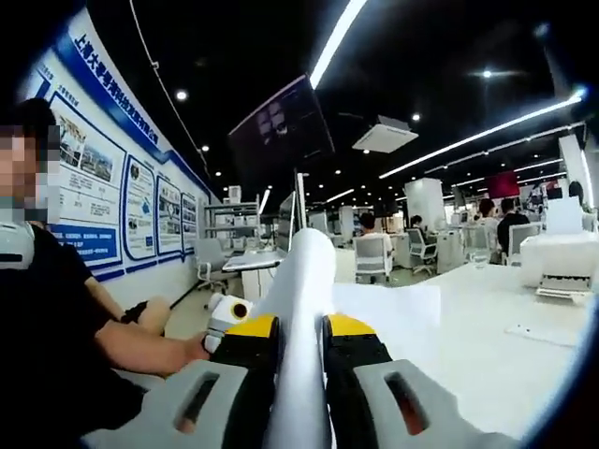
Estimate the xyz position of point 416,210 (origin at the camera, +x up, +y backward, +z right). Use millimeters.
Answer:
(535, -5275, 3586)

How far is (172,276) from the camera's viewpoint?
2.454 m

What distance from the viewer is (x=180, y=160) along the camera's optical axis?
2.893 metres

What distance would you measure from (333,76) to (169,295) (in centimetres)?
364.6

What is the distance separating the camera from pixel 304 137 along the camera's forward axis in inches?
26.91

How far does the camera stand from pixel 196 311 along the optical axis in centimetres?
222.1

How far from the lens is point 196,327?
176.4 centimetres

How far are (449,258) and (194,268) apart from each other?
4.739 m

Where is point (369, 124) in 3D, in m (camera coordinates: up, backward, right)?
(1.664, -2.750, 1.125)

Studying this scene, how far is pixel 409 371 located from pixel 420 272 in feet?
13.086

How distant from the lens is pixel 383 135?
9.021ft

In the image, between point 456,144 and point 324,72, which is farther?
point 456,144

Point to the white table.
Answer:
(487, 328)

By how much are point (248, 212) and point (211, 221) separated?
1358 millimetres

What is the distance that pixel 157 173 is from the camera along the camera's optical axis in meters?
2.095

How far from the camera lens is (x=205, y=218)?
16.076ft

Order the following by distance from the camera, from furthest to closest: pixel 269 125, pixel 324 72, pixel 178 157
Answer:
pixel 178 157
pixel 324 72
pixel 269 125

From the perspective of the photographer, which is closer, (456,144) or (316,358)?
(316,358)
